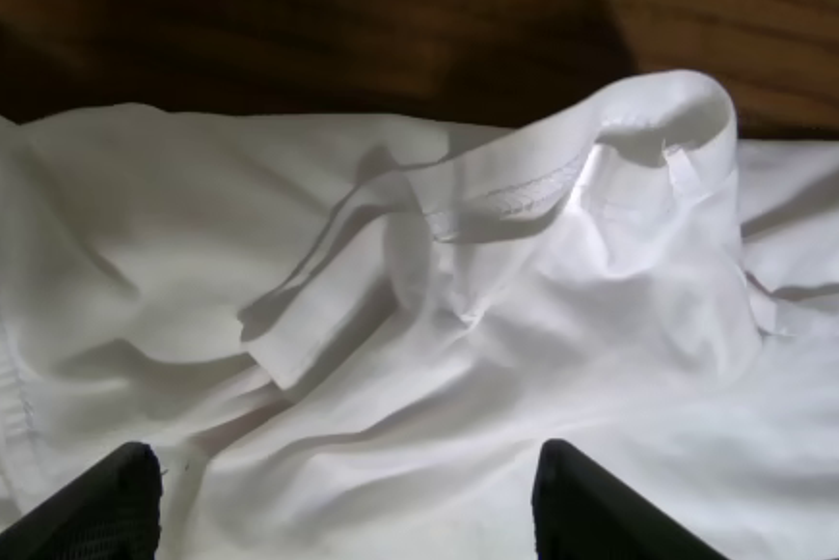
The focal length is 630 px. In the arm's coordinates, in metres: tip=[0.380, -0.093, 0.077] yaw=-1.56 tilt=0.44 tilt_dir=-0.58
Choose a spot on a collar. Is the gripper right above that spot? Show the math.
Collar: pixel (562, 184)
Where the gripper would land: (257, 348)
Error right in the image ≈ 0.086 m
Error up in the image ≈ 0.046 m
Image right, in the arm's axes = (cos(yaw), sin(yaw)) = (cos(-1.56), sin(-1.56)) = (0.011, -1.000)
Image up, in the arm's axes = (-sin(yaw), cos(yaw)) = (1.000, 0.011)
Move = error right · image right + error up · image up = 0.086 · (0.011, -1.000) + 0.046 · (1.000, 0.011) = (0.047, -0.085) m
Target = tip + move = (0.380, -0.093) + (0.047, -0.085) = (0.427, -0.178) m
Length of the move = √(0.047² + (-0.085)²) = 0.097 m
Lined up (within 0.02 m)? 0.097 ≥ 0.02, so no
